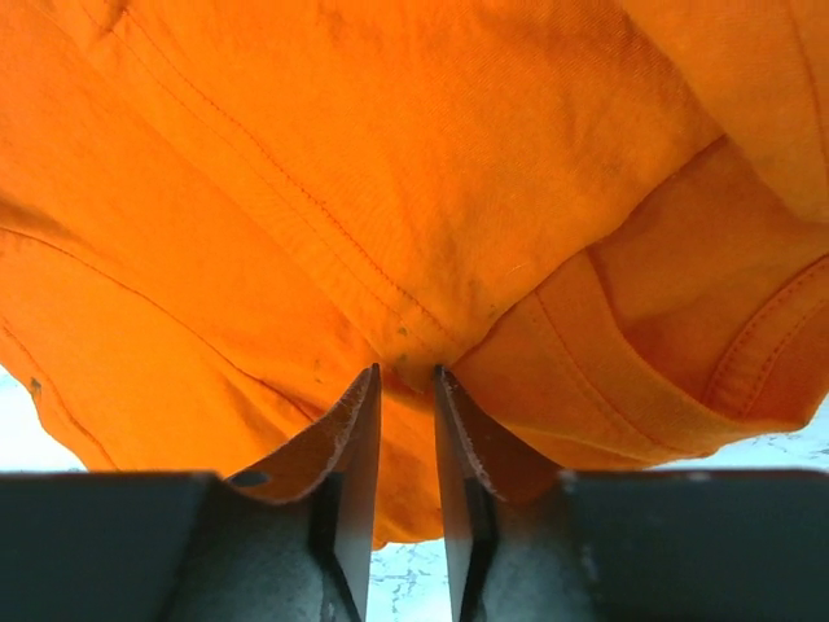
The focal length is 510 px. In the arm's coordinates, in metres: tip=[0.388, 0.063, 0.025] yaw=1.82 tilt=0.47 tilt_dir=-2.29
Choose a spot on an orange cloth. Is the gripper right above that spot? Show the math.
Orange cloth: at (562, 201)
Going straight down, the gripper lands at: (408, 376)
Error right in the image: about 0.037 m
Error up in the image: about 0.057 m
Image right, in the arm's axes = (cos(yaw), sin(yaw)) = (cos(1.82), sin(1.82)) = (-0.247, 0.969)
Image up, in the arm's axes = (-sin(yaw), cos(yaw)) = (-0.969, -0.247)
Move = error right * image right + error up * image up = 0.037 * (-0.247, 0.969) + 0.057 * (-0.969, -0.247) = (-0.064, 0.022) m
Goal = tip + move = (0.388, 0.063) + (-0.064, 0.022) = (0.324, 0.085) m
Length of the move = sqrt((-0.064)^2 + 0.022^2) = 0.068 m
Lined up (within 0.02 m)? 0.068 >= 0.02, so no
